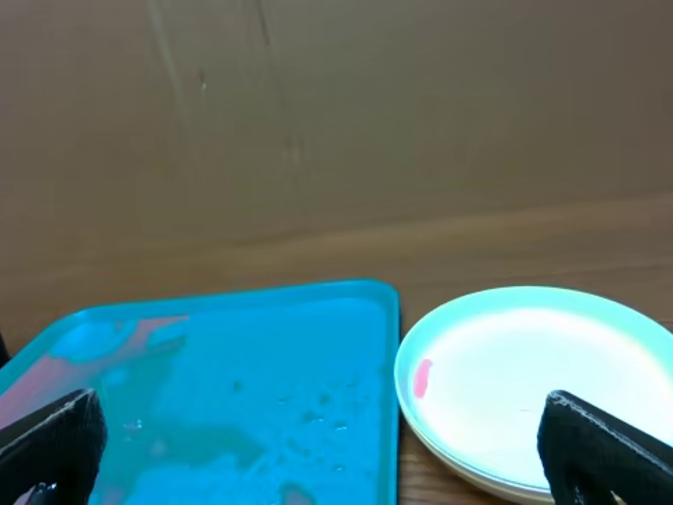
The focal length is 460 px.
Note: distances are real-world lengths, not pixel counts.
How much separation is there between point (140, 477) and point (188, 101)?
0.459 m

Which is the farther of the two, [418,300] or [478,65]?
[478,65]

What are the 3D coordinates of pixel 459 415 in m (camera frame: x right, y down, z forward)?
(0.082, 0.110, 0.308)

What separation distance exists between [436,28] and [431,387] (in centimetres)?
39.8

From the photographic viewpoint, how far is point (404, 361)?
13.45 inches

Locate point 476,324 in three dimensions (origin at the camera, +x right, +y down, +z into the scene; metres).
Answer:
(0.114, 0.059, 0.376)

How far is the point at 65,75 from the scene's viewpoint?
0.604 metres

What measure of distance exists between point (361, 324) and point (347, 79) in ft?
1.000

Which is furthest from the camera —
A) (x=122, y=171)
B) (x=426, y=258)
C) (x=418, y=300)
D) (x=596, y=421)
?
(x=122, y=171)

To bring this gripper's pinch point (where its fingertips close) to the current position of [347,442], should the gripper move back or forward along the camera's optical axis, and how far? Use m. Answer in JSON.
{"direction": "forward", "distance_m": 0.216}

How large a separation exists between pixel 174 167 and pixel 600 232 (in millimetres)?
543

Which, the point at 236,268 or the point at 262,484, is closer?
the point at 262,484

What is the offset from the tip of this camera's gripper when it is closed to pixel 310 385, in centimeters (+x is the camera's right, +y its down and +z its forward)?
(-1.8, 7.3, 27.5)

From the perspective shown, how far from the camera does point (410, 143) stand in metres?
0.576

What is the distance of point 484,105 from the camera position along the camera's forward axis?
543 mm

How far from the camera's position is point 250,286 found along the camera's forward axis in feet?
1.783

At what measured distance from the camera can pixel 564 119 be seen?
53.6 cm

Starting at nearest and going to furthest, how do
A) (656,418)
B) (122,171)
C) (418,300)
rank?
1. (656,418)
2. (418,300)
3. (122,171)

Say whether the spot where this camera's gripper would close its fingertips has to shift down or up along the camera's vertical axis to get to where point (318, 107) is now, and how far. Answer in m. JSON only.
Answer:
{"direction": "up", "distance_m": 0.218}

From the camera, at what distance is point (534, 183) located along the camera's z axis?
1.878 feet

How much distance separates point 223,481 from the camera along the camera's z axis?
301 millimetres

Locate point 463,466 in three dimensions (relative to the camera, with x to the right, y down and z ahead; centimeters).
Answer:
(7.0, 11.9, 25.4)

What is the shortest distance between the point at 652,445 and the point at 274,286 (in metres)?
0.477

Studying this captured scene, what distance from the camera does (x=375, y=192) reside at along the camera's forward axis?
24.03 inches

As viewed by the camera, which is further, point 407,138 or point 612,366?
point 407,138

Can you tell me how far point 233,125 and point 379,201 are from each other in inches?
8.63

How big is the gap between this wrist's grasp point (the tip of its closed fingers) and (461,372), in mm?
271
